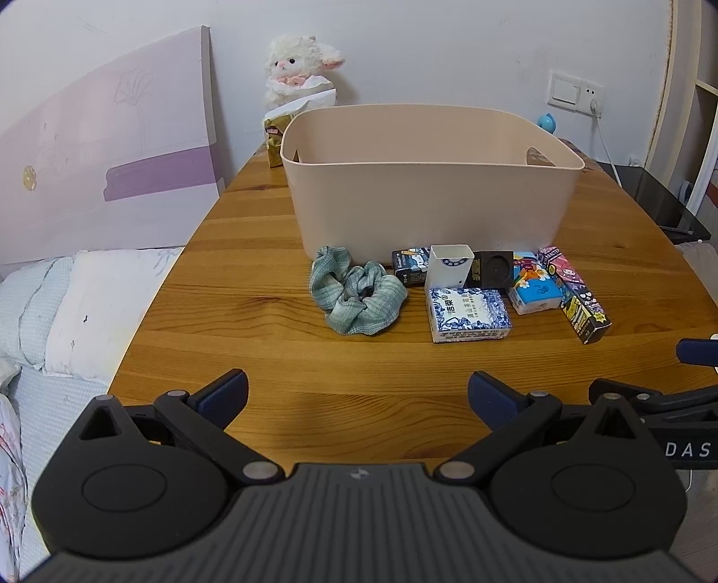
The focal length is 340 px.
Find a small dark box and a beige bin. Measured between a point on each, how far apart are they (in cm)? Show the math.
Small dark box: at (411, 265), depth ≈ 29.7 cm
Beige bin: at (431, 202), depth ≈ 28.6 cm
Gap across the image ≈ 5.8 cm
Depth gap = 29.7 - 28.6 = 1.1 cm
Straight-line distance = √(gap across the image² + depth gap²) = √(5.8² + 1.1²) = 5.9 cm
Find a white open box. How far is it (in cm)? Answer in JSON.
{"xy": [449, 271], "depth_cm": 27.8}
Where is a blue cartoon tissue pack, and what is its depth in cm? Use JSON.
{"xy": [536, 289], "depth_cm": 27.8}
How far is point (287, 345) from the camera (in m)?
0.273
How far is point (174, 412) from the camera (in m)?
0.080
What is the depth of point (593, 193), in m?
0.477
